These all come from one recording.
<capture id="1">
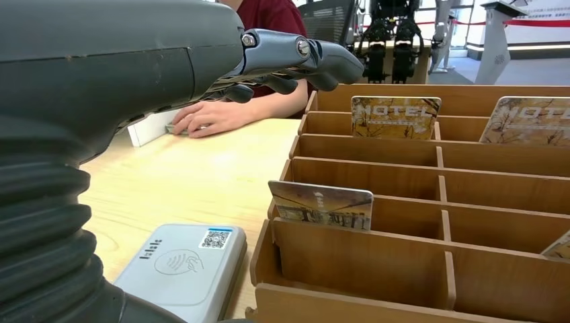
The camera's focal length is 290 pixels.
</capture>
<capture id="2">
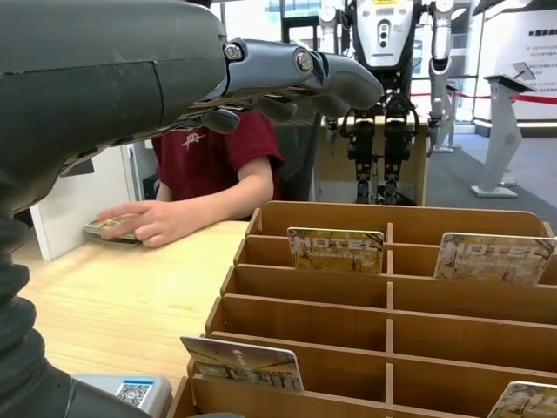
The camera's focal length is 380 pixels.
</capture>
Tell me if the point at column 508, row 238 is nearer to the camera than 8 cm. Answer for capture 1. No
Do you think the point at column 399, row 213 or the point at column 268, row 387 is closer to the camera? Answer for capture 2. The point at column 268, row 387
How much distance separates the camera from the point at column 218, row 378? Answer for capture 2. Approximately 17.4 cm
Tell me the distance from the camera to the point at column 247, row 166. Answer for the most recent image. Approximately 67.2 cm
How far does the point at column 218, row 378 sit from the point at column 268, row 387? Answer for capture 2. Approximately 2.4 cm
